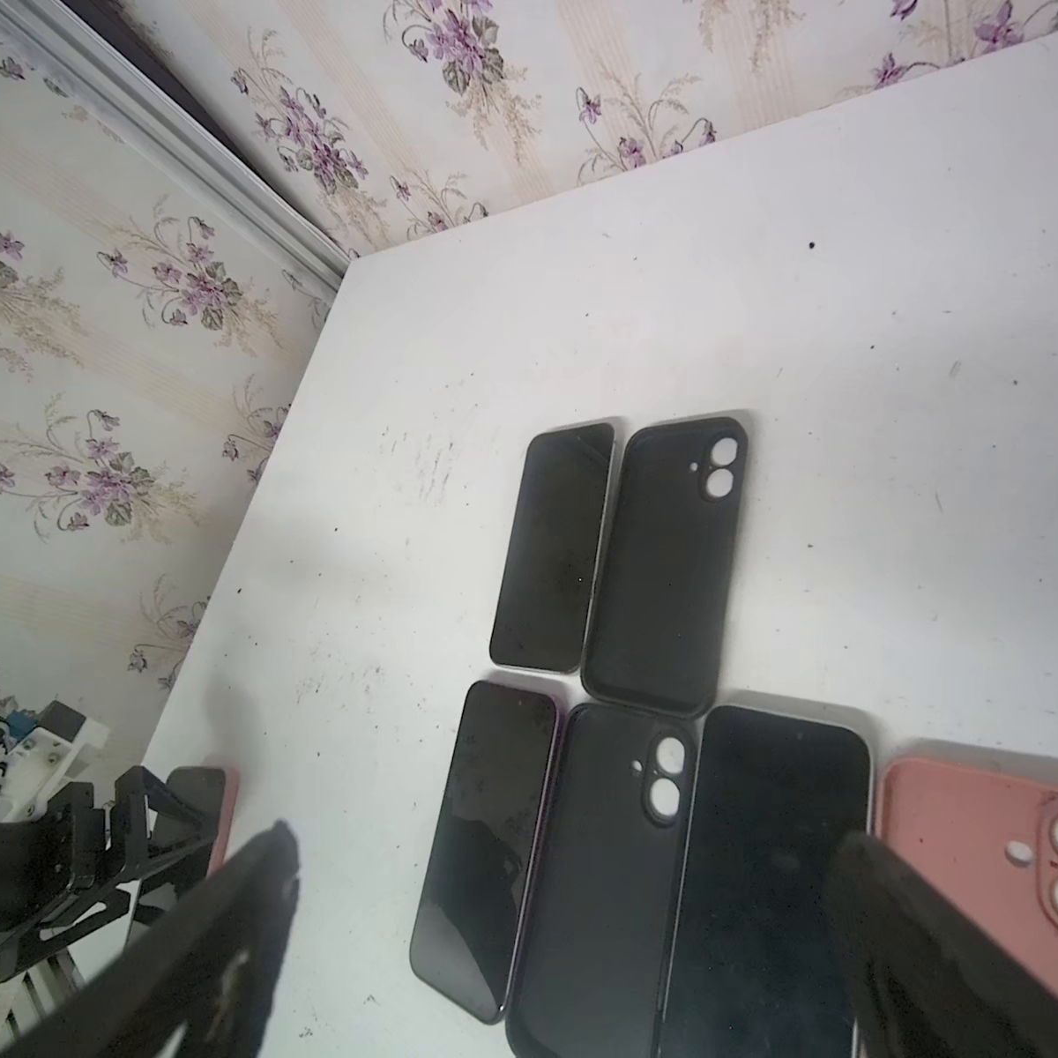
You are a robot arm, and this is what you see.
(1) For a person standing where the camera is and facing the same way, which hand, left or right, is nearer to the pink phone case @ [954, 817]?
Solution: right
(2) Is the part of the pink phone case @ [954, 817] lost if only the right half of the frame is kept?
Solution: no
